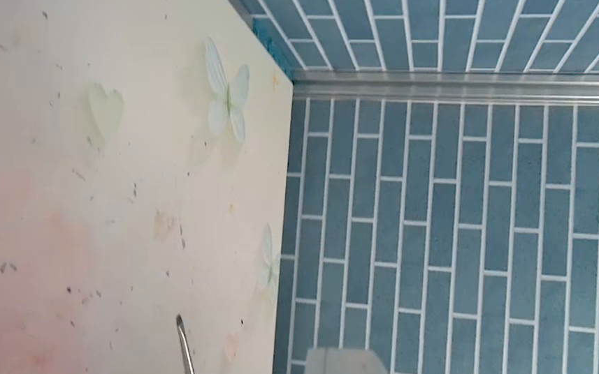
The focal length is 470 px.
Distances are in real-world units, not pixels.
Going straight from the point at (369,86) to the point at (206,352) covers 0.44 metres.
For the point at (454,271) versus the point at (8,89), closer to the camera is the point at (8,89).
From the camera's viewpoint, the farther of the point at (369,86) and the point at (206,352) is the point at (369,86).
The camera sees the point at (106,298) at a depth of 0.33 metres.
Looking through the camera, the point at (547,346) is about 0.62 metres away.
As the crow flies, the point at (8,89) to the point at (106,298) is 0.14 metres.
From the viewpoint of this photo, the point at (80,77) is 0.31 metres away.
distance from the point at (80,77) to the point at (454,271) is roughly 0.55 metres
